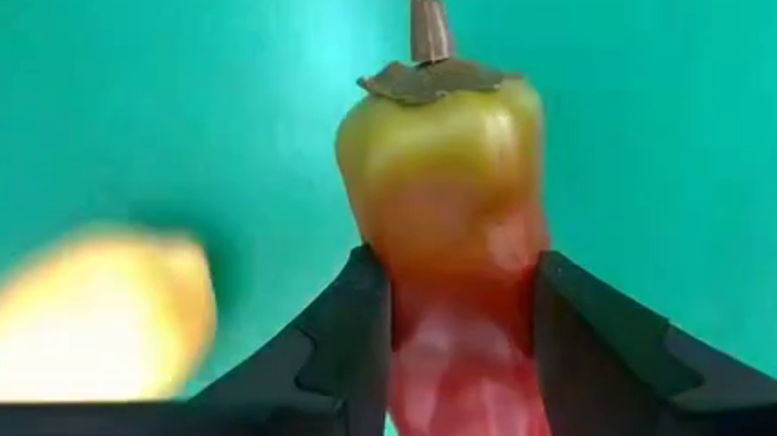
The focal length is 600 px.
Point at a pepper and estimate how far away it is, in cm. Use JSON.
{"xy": [442, 128], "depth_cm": 9.1}
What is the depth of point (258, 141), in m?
0.217
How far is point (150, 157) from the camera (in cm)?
21.8
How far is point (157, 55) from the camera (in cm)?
21.4
